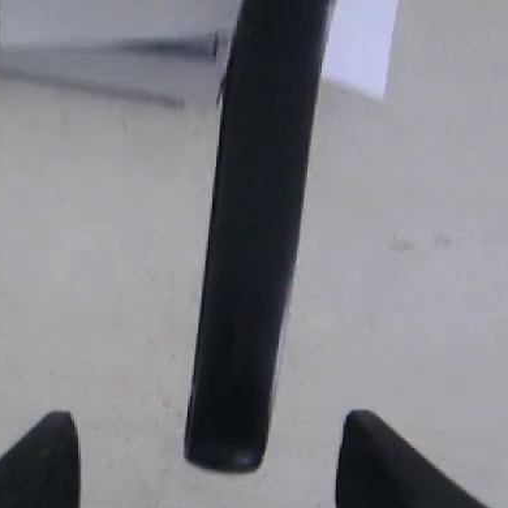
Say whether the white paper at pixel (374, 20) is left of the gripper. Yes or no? no
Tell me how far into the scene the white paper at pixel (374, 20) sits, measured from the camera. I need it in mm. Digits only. 182
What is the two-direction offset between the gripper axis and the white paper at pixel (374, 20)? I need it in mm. right: 47 and up: 78
